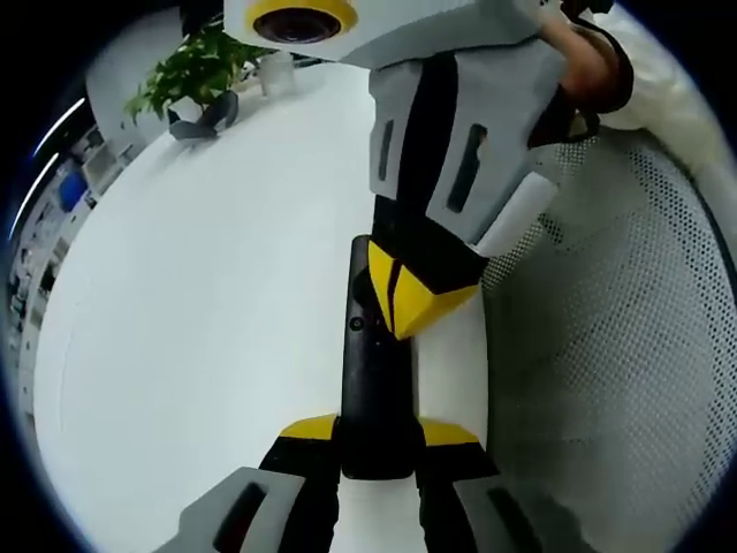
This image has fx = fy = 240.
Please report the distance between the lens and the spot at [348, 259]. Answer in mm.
Relative to the camera, the spot at [348, 259] sits at a depth of 178 mm.
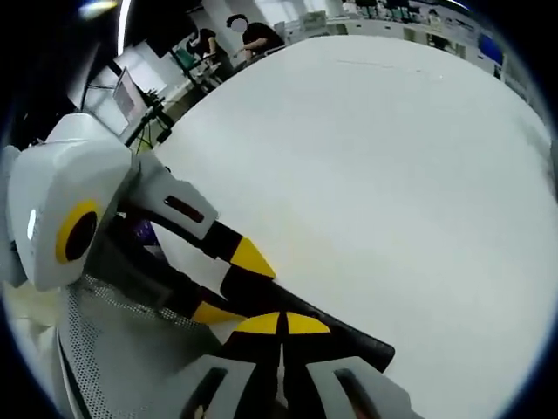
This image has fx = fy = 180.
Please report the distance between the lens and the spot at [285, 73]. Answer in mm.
Relative to the camera, the spot at [285, 73] sits at a depth of 371 mm.
